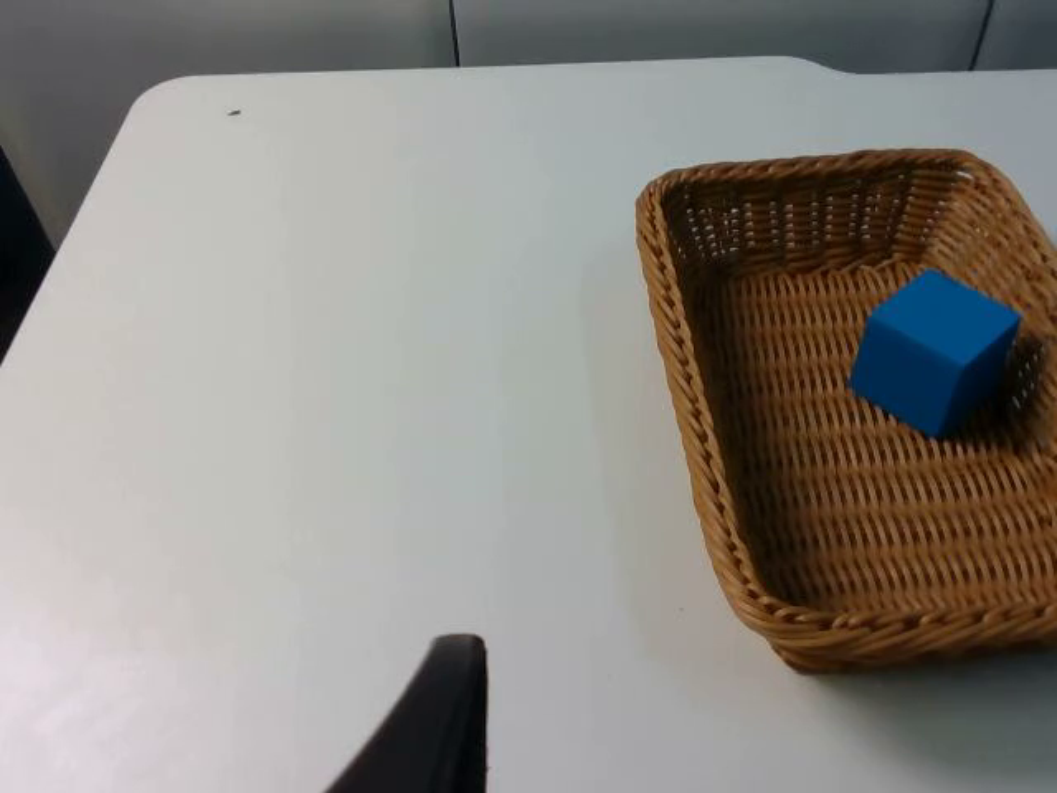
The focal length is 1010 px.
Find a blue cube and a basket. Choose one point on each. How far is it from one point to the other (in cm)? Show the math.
Blue cube: at (937, 339), depth ≈ 47.3 cm
Basket: at (871, 544), depth ≈ 46.5 cm
Difference across the image ≈ 10.0 cm
Depth difference = 47.3 - 46.5 = 0.8 cm
Straight-line distance = √(difference across the image² + depth difference²) = √(10.0² + 0.8²) = 10.0 cm
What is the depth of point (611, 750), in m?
0.416
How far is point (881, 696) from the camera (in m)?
0.426
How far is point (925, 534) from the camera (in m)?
0.468
